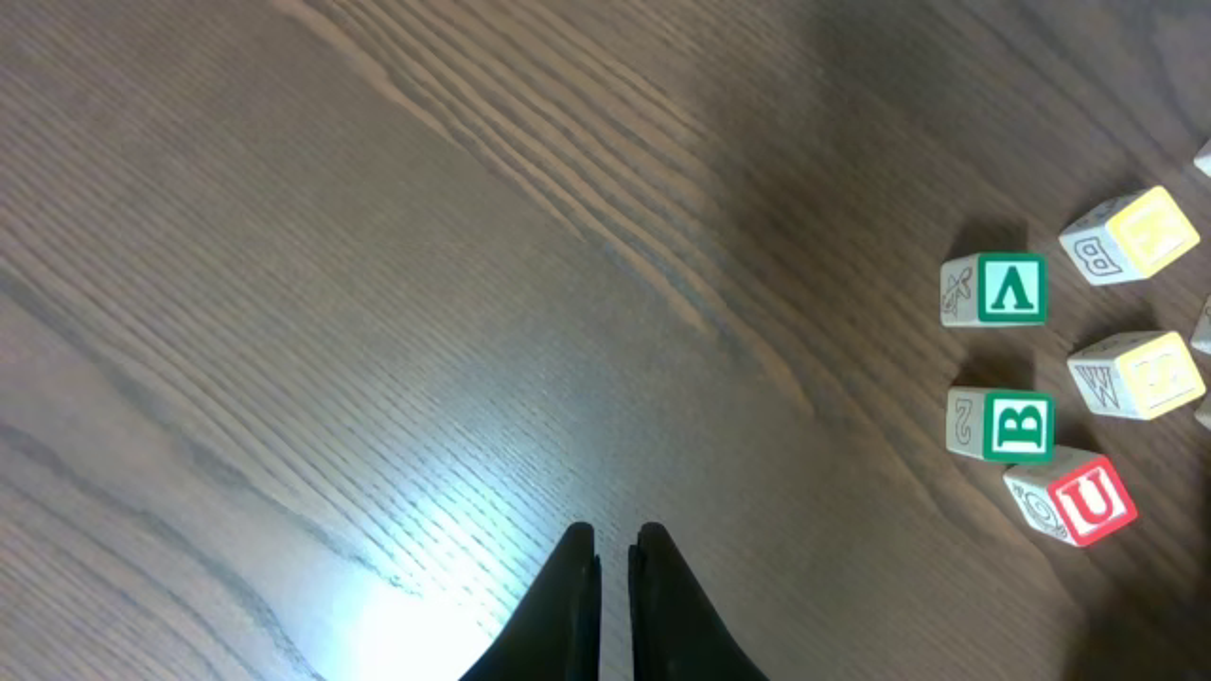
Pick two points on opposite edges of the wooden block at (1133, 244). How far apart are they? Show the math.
Real size: about 3.6 cm
Opposite edges: (1105, 203), (1154, 273)
Size in the image = sqrt((1154 - 1105)^2 + (273 - 203)^2) = 85 px
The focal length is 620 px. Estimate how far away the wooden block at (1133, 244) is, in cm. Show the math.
Depth = focal length * real size / size in the image = 620 * 3.6 / 85 = 26.3 cm
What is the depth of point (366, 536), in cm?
29.5
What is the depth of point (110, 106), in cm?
30.2
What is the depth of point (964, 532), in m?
0.290
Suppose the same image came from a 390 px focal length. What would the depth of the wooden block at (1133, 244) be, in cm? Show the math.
Depth = focal length * real size / size in the image = 390 * 3.6 / 85 = 16.5 cm
